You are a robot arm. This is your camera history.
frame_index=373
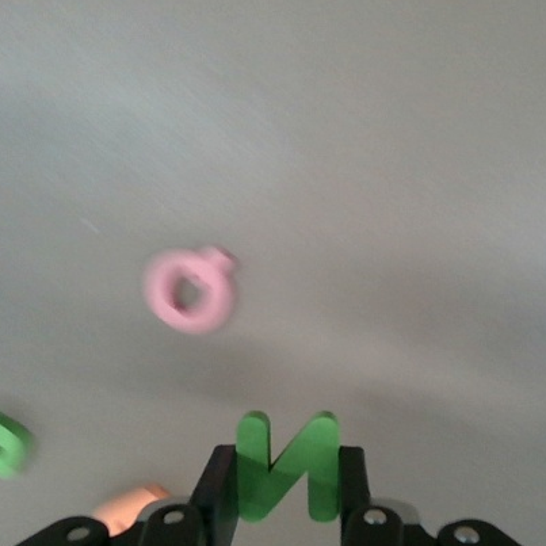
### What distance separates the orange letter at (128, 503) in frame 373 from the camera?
Roughly 238 millimeters.

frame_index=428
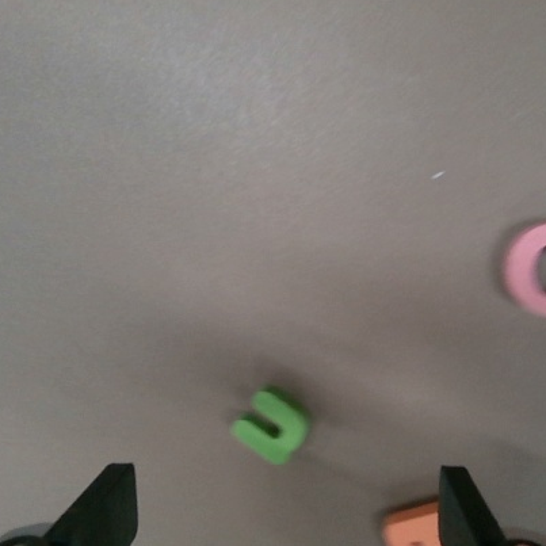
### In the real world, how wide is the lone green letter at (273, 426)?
Roughly 23 millimeters.

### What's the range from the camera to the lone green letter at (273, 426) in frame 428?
Roughly 206 millimeters.

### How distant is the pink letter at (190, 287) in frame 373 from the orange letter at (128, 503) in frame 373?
Roughly 103 millimeters.

